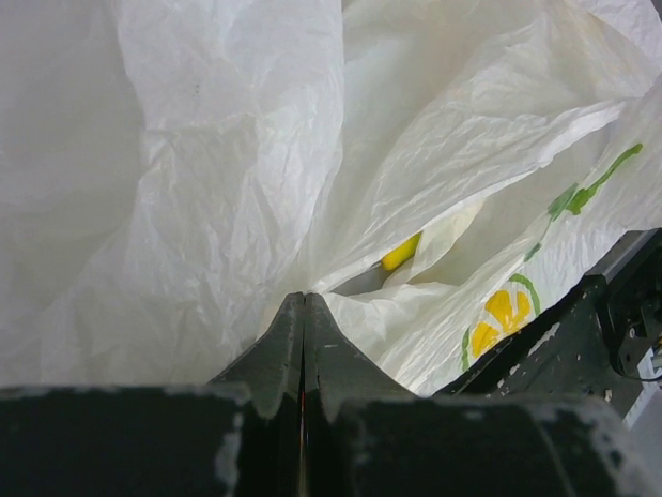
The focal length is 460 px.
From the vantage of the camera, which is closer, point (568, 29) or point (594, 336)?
point (568, 29)

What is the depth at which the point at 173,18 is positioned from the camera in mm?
149

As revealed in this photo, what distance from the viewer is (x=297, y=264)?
0.494 ft

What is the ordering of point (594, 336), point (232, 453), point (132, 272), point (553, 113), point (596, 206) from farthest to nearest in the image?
point (594, 336) → point (596, 206) → point (553, 113) → point (132, 272) → point (232, 453)

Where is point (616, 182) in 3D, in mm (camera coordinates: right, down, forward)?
(130, -30, 215)

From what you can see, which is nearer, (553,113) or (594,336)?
(553,113)

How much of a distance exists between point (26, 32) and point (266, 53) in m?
0.079

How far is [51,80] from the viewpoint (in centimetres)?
14.8

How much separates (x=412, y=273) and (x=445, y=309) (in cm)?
2.4

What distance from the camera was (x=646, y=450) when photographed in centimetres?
40.7

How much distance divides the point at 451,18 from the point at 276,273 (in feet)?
0.444

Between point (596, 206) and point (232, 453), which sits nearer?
point (232, 453)

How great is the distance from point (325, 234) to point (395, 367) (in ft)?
0.254

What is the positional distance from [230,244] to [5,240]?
73 mm

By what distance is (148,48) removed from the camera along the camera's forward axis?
14.8 cm

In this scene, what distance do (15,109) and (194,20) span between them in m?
0.065

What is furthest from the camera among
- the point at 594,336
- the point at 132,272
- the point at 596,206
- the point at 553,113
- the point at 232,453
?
the point at 594,336

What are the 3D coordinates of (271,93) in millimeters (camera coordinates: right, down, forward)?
(-20, -52, 155)

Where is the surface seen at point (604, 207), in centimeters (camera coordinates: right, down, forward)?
(13.0, -2.0, 22.4)

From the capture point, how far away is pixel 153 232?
145mm

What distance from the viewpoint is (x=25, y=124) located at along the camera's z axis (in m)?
0.146

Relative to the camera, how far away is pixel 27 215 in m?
0.145

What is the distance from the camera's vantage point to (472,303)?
220 mm
